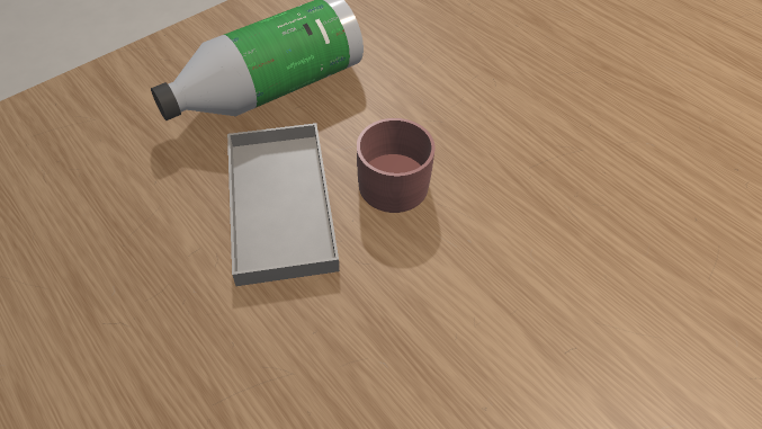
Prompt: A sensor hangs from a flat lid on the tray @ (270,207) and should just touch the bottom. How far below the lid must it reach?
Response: 15 millimeters.

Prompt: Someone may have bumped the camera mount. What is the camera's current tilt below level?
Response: 54 degrees.

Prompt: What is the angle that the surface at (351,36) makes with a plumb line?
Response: 27 degrees.

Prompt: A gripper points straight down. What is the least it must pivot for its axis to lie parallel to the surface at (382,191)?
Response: 1 degree.

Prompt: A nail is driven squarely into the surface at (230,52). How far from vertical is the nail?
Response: 17 degrees.

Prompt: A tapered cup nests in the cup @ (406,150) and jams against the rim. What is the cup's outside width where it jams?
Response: 55 millimeters.

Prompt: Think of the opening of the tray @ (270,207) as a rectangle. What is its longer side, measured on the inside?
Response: 135 millimeters.

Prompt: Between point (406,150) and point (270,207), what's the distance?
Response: 121 millimeters.

